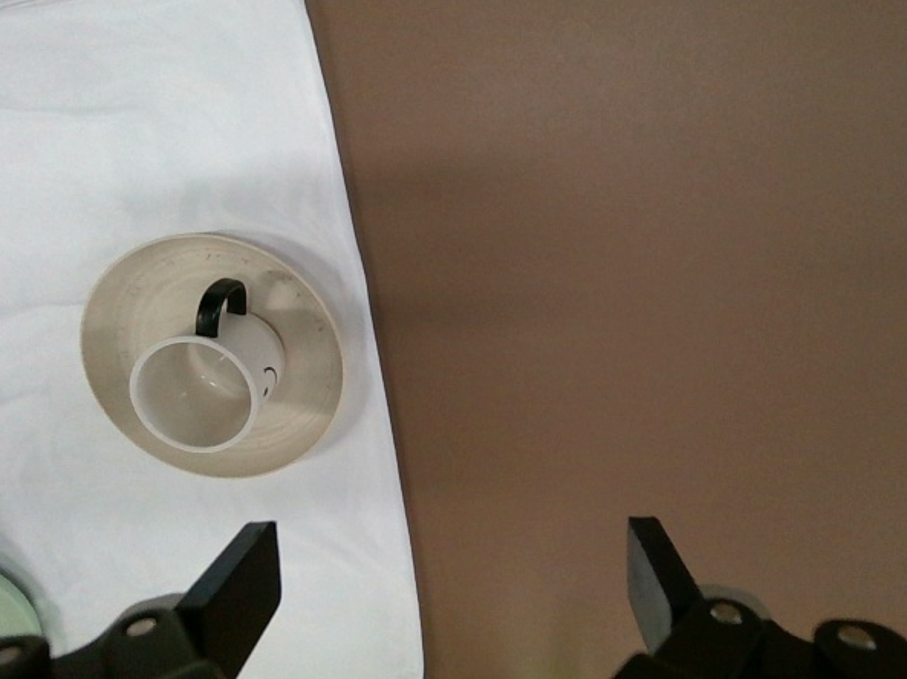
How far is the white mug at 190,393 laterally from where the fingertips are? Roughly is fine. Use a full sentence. The lateral offset of the white mug at 190,393 from the gripper fingertips is 255 millimeters left.
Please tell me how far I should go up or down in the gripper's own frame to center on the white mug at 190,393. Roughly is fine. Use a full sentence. The up/down offset of the white mug at 190,393 from the tool axis, in the gripper frame, is 52 millimeters down.
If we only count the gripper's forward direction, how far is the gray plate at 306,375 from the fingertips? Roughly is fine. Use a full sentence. Projected onto the approach axis, the distance from the fingertips to the gray plate at 306,375 comes to 371 millimeters.
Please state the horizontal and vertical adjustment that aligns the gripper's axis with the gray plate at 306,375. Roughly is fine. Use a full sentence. In gripper coordinates, pointing the fingers straight at the gray plate at 306,375 calls for a shift of 155 millimeters left and 39 millimeters down.
